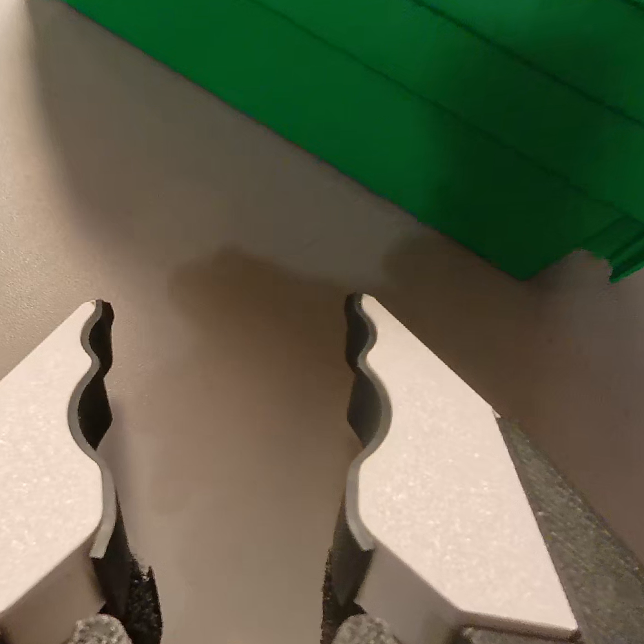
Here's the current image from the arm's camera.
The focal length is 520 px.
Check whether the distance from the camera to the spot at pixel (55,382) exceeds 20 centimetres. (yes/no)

no

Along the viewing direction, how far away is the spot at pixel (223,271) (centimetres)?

19.2

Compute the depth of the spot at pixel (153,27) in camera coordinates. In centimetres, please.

21.6

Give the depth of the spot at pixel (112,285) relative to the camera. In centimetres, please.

17.4

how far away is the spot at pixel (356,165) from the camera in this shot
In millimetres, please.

222

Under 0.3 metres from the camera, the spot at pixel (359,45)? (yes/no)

yes

